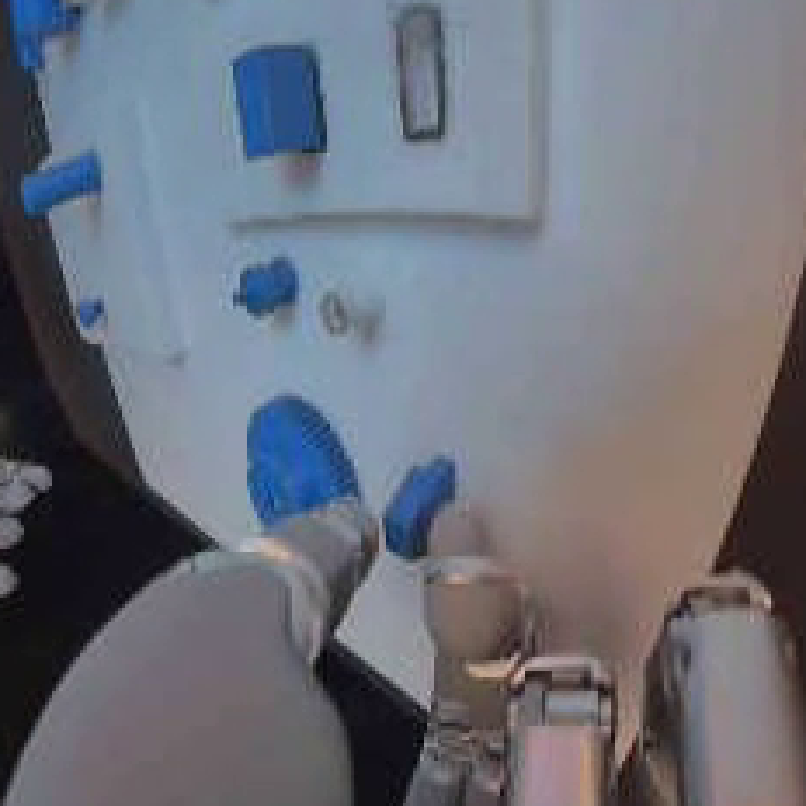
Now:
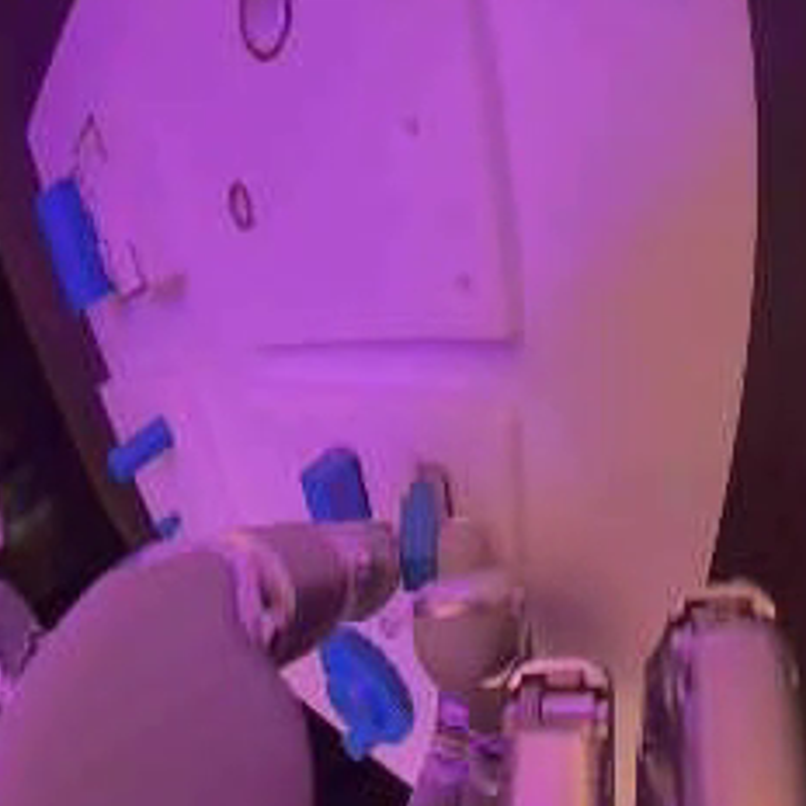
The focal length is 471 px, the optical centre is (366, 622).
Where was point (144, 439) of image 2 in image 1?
[67, 173]
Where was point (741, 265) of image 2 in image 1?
moved
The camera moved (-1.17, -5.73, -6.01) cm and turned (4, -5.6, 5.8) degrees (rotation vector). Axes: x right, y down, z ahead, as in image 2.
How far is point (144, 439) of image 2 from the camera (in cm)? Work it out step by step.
Match in image 1: (67, 173)
Lens distortion: too large to triangulate
Estimated depth ≈ 23.4 cm
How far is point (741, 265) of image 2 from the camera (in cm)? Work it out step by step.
Match in image 1: it moved, so can't triangulate
Estimated depth ≈ 5.9 cm
